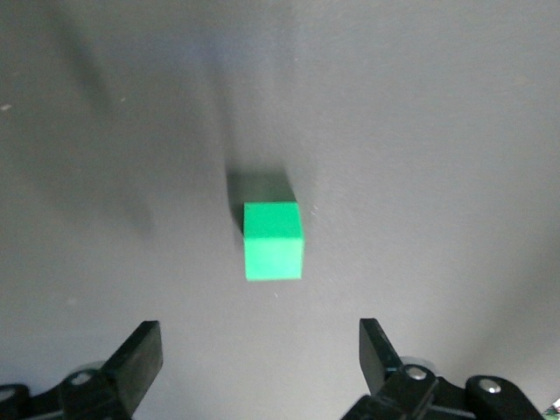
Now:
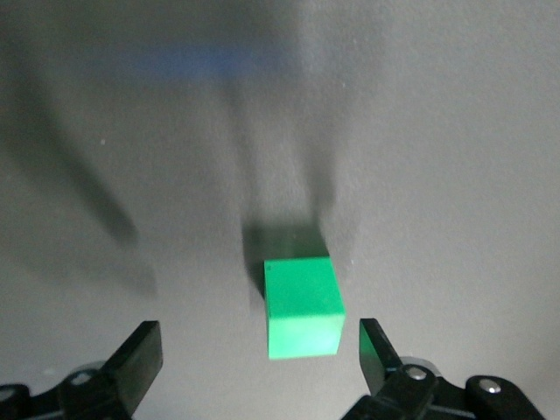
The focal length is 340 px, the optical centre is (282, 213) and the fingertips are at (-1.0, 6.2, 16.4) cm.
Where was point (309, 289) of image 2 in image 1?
[279, 225]
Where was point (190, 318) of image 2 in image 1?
[185, 255]
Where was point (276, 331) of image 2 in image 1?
[251, 254]
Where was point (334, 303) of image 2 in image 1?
[297, 232]
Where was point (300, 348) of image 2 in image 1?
[271, 271]
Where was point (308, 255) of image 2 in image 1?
[279, 199]
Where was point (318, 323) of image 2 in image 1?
[284, 246]
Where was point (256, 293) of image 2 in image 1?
[238, 231]
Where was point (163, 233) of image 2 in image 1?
[163, 178]
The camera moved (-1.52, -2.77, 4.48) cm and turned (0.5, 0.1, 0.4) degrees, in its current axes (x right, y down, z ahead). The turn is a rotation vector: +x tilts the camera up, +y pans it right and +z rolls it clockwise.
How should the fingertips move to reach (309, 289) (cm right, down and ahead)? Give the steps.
Match in image 1: (279, 225)
Lens distortion: small
Without the rotation = (279, 225) rotated by (-0.5, -0.1, -0.4) degrees = (278, 228)
Parallax in y = 228 - 289 = -61 px
Pixels from centre = 228 - 213 = 15 px
Depth = (focal length × move down - pixels from centre × move ahead) / parallax = (340 × (-2.77) - 15 × 4.48) / (-61) = (-941.8 - 67.2) / (-61) = -1009 / (-61) = 16.5 cm
Right of the camera = (x - centre x) × depth / focal length = (309 - 282) × 16.5 / 340 = 1.3 cm
Down from the camera = (y - centre y) × depth / focal length = (289 - 213) × 16.5 / 340 = 3.7 cm
Offset = (right, down, depth) - fingertips = (1.3, 3.7, 16.5) - (-1.0, 6.2, 16.4) = (2.3, -2.5, 0.1) cm
Would closing now pinch that exact spot? no
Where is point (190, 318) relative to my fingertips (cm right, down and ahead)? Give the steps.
Match in image 1: (185, 255)
Lens distortion: small
Without the rotation = (185, 255) rotated by (-0.5, -0.1, -0.4) degrees = (185, 259)
Parallax in y = 259 - 318 = -59 px
Pixels from centre = 259 - 213 = 46 px
Depth = (focal length × move down - pixels from centre × move ahead) / parallax = (340 × (-2.77) - 46 × 4.48) / (-59) = (-941.8 - 206.08) / (-59) = -1147.88 / (-59) = 19.5 cm
Right of the camera = (x - centre x) × depth / focal length = (190 - 282) × 19.5 / 340 = -5.3 cm
Down from the camera = (y - centre y) × depth / focal length = (318 - 213) × 19.5 / 340 = 6.0 cm
Offset = (right, down, depth) - fingertips = (-5.3, 6.0, 19.5) - (-1.0, 6.2, 16.4) = (-4.3, -0.2, 3.1) cm
Would closing now pinch that exact spot? no
